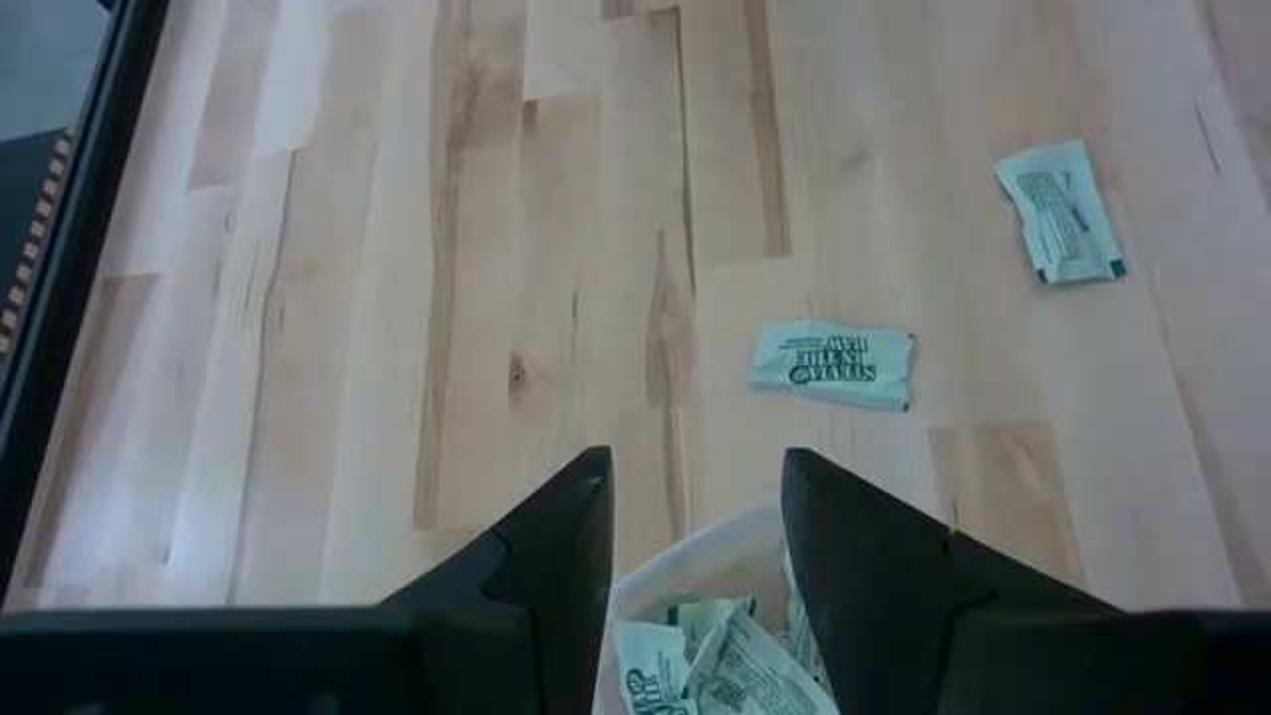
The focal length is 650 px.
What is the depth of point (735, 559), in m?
0.247
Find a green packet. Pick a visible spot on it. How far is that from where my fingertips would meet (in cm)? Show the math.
Where the fingertips would meet: pixel (700, 476), depth ≈ 11.0 cm
Green packet: pixel (1043, 175), depth ≈ 26.0 cm
Ahead = object depth − fingertip depth = 26.0 − 11.0 = 15.0 cm
Right of the fingertips ≈ 15.4 cm
Down from the fingertips ≈ -9.6 cm
Total distance = √(ahead² + right² + down²) = √(15.0² + 15.4² + (-9.6)²) = 23.5 cm
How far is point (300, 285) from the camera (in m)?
0.341
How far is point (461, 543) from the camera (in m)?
0.276
